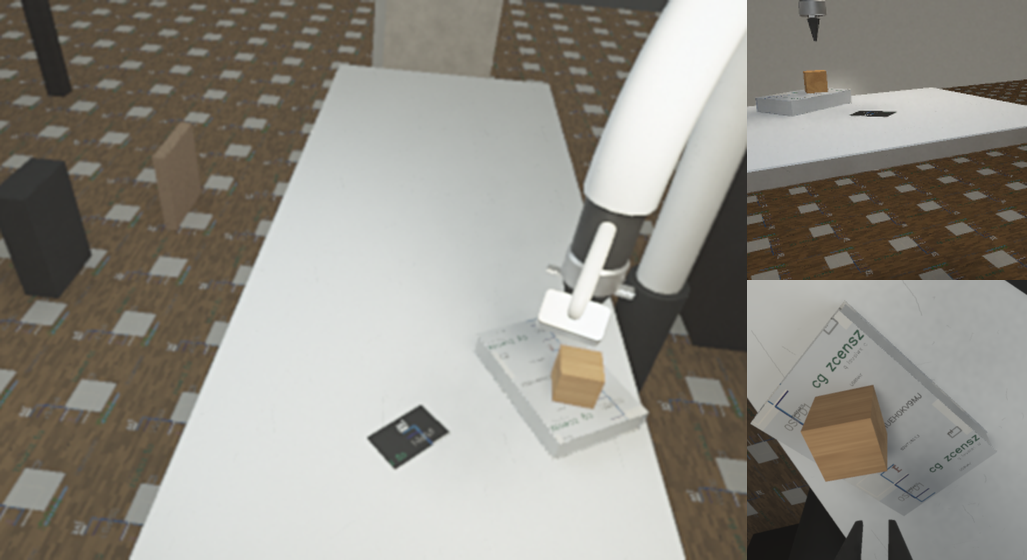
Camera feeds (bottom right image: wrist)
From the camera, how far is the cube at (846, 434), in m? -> about 0.196m
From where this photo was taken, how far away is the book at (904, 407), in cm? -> about 24.1cm
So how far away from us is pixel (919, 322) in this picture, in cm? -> about 23.5cm
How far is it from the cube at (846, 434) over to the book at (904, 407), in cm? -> about 6.4cm
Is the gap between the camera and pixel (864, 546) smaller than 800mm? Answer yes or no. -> yes
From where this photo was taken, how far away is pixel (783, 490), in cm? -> about 125.2cm
